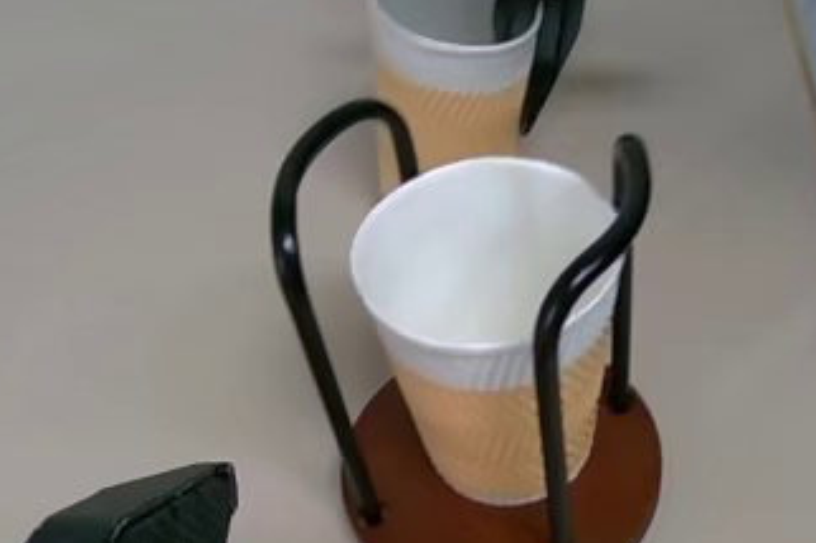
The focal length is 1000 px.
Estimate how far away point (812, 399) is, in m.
0.337
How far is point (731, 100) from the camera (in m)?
0.431
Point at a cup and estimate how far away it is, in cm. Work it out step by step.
Location: (454, 85)
Endpoints: (375, 64), (533, 46)
Apparent size = sqrt((533 - 375)**2 + (64 - 46)**2) = 159 px
Physical size ~ 5.5 cm
Depth = focal length * physical size / apparent size = 1000 * 5.5 / 159 = 34.6 cm
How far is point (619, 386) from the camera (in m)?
0.322
